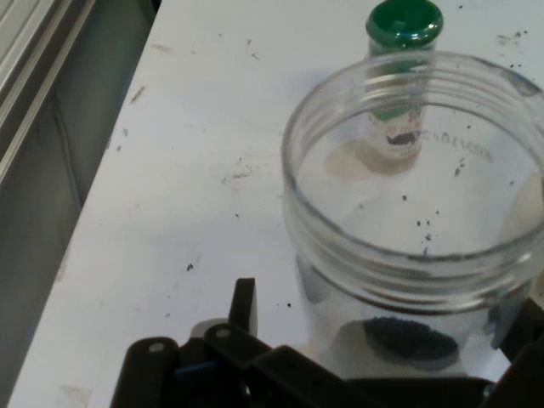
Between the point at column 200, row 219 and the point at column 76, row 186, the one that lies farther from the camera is the point at column 76, row 186.
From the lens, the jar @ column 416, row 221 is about 31 cm away.
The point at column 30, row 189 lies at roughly 61 cm from the camera.
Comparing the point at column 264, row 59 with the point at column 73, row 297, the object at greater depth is the point at column 264, row 59.
